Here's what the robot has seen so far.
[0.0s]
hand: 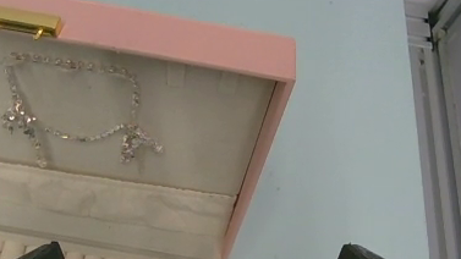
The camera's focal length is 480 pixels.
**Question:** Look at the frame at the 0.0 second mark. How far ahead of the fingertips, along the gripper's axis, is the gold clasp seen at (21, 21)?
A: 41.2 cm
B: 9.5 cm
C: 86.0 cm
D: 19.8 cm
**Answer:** B

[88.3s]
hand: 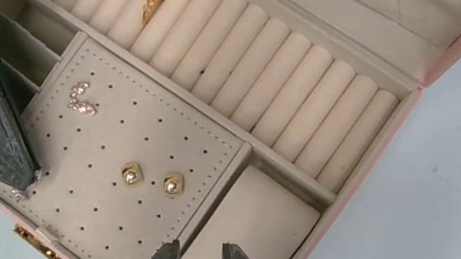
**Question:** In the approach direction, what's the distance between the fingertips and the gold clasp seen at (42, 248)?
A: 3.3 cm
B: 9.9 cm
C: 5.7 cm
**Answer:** C

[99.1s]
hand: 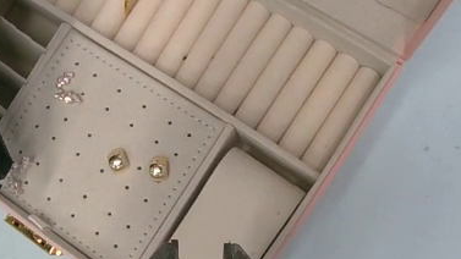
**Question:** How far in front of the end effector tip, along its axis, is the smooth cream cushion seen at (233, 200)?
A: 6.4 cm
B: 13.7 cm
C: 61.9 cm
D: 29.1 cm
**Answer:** A

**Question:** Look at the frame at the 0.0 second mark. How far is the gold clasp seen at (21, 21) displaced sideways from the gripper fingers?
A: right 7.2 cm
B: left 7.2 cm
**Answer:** B

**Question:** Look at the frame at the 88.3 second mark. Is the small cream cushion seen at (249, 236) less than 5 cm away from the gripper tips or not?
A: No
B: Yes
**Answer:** A

